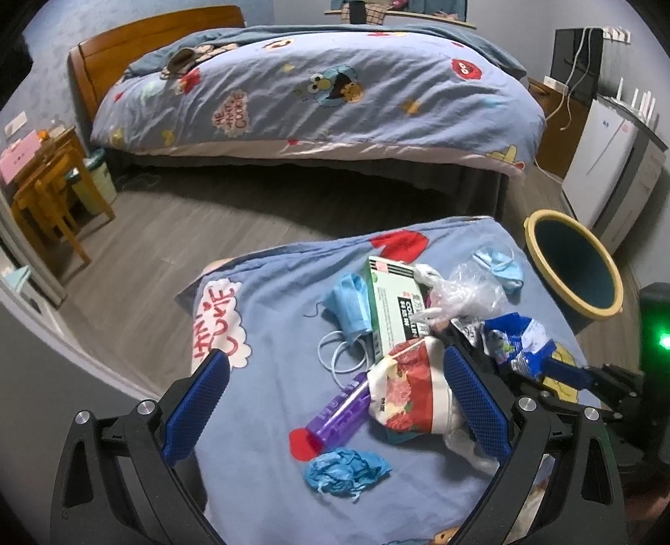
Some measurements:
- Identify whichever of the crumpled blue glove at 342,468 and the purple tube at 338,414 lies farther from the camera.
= purple tube
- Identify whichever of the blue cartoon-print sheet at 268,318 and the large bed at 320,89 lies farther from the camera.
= large bed
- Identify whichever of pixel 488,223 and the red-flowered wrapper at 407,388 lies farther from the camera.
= pixel 488,223
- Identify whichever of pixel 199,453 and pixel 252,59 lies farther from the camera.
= pixel 252,59
